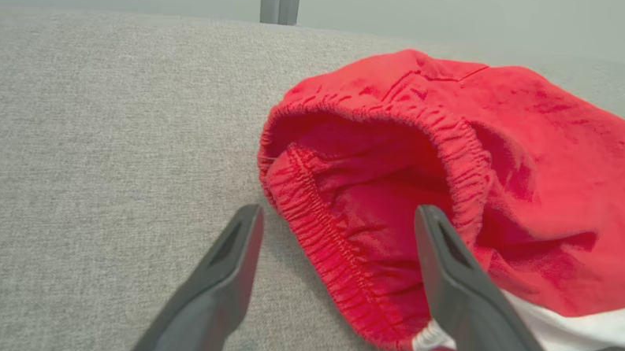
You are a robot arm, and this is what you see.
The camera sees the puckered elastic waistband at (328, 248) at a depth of 150 mm.
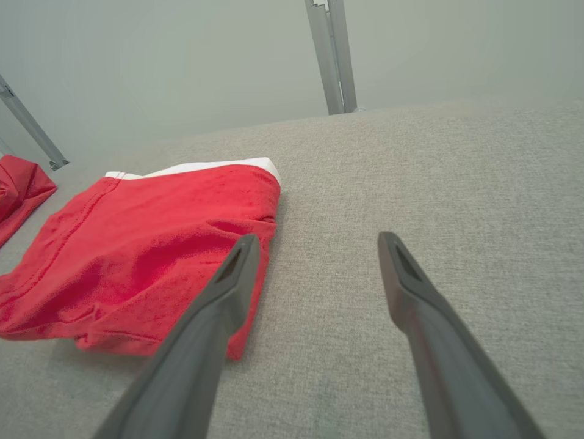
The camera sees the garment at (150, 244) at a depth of 175 mm.
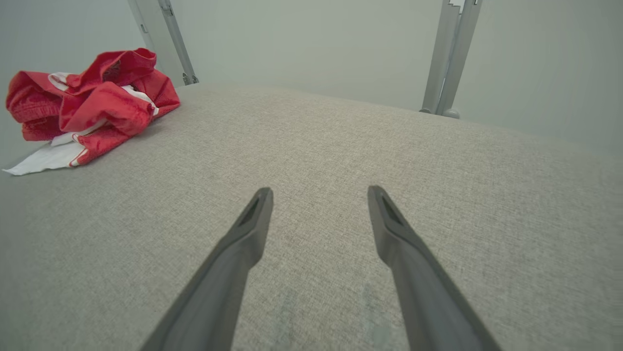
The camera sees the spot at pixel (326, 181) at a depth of 221 mm.
